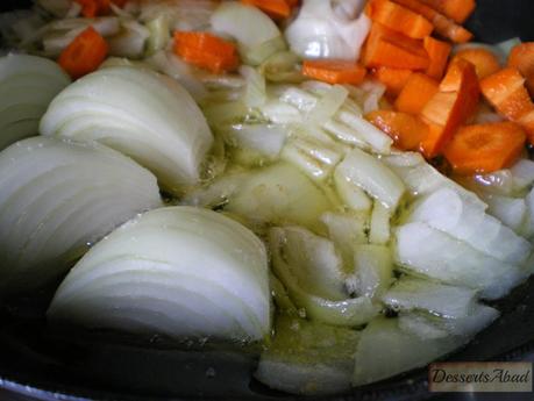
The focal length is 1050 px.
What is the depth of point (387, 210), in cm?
34.9
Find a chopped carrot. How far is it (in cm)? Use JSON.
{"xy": [449, 106], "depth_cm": 37.9}
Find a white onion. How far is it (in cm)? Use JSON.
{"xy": [171, 278], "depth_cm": 29.9}
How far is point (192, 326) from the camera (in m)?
0.306
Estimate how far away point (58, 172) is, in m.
0.320
